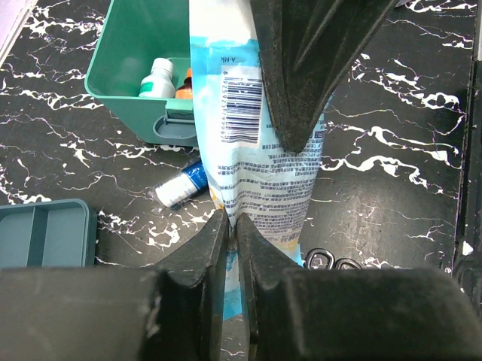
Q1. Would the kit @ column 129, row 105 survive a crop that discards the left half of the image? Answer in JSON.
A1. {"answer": "no"}

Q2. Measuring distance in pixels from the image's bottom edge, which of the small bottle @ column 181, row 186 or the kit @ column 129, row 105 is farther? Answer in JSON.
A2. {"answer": "the kit"}

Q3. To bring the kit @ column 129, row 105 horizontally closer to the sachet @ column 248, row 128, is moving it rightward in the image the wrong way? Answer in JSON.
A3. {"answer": "no"}

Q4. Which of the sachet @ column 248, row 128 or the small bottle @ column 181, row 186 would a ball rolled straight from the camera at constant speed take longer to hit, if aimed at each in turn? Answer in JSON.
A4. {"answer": "the small bottle"}

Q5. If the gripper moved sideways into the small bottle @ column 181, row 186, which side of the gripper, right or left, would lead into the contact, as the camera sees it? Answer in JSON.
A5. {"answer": "left"}

